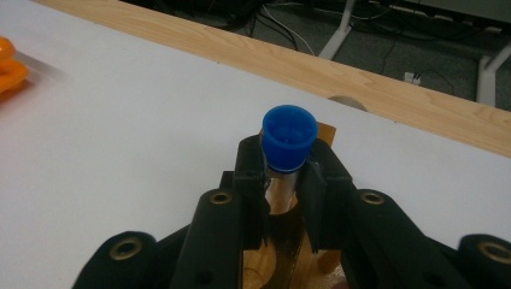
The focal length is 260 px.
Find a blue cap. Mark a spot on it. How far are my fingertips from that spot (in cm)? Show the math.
Where the fingertips would meet: pixel (275, 159), depth ≈ 11.2 cm
Blue cap: pixel (289, 124), depth ≈ 6.9 cm
Forward = object depth - fingertip depth = 6.9 - 11.2 = -4.3 cm
Right of the fingertips ≈ 0.0 cm
Down from the fingertips ≈ -1.2 cm
Straight-line distance = sqrt(forward^2 + right^2 + down^2) = sqrt((-4.3)^2 + 0.0^2 + (-1.2)^2) = 4.5 cm
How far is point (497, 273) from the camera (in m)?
0.05
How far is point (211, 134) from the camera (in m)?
0.24
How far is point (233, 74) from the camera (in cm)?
29.4
